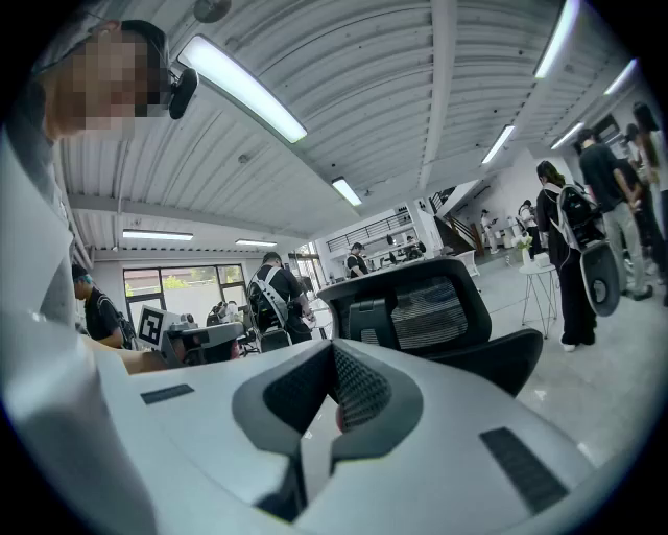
Can you tell me which is farther away, the spot at pixel (218, 155) or the spot at pixel (300, 126)? Reply in plain English.
In this photo, of the spot at pixel (218, 155) and the spot at pixel (300, 126), the more distant one is the spot at pixel (218, 155).
Which is nearer to us in this shot, the spot at pixel (210, 304) or the spot at pixel (338, 169)? Reply in plain English.
Of the spot at pixel (210, 304) and the spot at pixel (338, 169), nearest the camera position is the spot at pixel (338, 169).
quick q: the spot at pixel (380, 176) under 7 feet from the cam?
no
What is the depth value of the spot at pixel (255, 170)? A rough figure will do. Reply in plain English.
The scene depth at the spot at pixel (255, 170) is 6 feet.
Checking: how far is the spot at pixel (348, 157) from my camera right now? A rough figure will do. Reply in plain English.
Looking through the camera, the spot at pixel (348, 157) is about 7 feet away.
Distance between the spot at pixel (300, 126) and the spot at pixel (210, 304) please
A rough figure will do. Reply in plain English.
The Euclidean distance from the spot at pixel (300, 126) to the spot at pixel (210, 304) measures 17 feet.
Estimate the distance that separates the spot at pixel (218, 155) and the spot at pixel (338, 169). A rough figure will do. Reply in plain English.
The straight-line distance between the spot at pixel (218, 155) and the spot at pixel (338, 169) is 6 feet.
